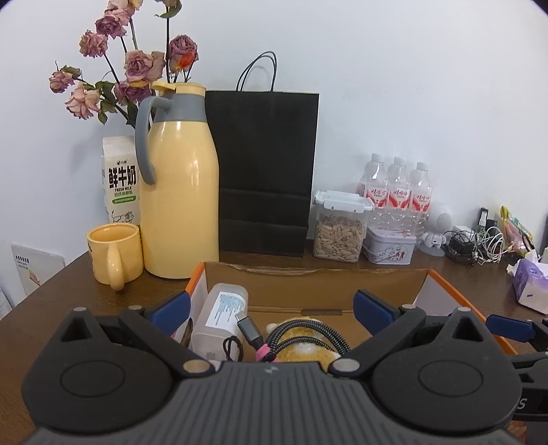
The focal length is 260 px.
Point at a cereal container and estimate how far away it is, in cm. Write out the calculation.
Pixel: (341, 214)
Edges: (316, 222), (366, 230)
Apparent span = √((366 - 316)² + (230 - 222)²) = 51 px
True span ≈ 10.3 cm
Distance from the camera = focal length × true span / apparent span = 260 × 10.3 / 51 = 52.5 cm
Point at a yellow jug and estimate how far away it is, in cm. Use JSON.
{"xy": [177, 163], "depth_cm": 34.7}
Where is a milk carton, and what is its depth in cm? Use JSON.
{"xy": [120, 186], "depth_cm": 43.7}
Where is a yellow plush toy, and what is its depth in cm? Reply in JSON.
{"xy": [299, 351], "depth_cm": 19.7}
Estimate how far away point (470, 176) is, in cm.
57.4
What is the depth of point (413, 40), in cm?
46.7
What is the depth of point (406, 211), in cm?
55.9
